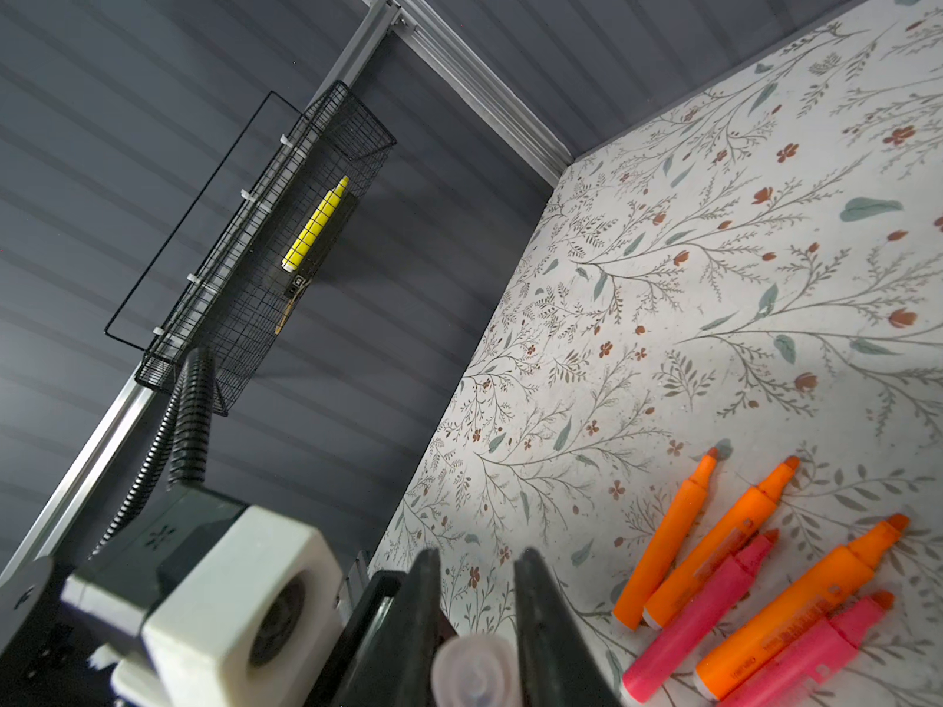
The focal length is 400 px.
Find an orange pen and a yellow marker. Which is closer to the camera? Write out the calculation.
Orange pen: pixel (689, 499), depth ≈ 24.7 cm
Yellow marker: pixel (316, 224), depth ≈ 45.3 cm
Compare the depths: 24.7 < 45.3
Closer to the camera: orange pen
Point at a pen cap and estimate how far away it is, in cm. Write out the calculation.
Pixel: (870, 546)
Opposite edges: (859, 559), (895, 514)
Apparent size = sqrt((895 - 859)^2 + (559 - 514)^2) = 58 px
Physical size ≈ 2.5 cm
Depth = focal length * physical size / apparent size = 400 * 2.5 / 58 = 17.2 cm
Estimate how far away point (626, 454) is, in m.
0.316
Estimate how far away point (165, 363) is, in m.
0.510
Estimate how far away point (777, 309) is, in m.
0.273
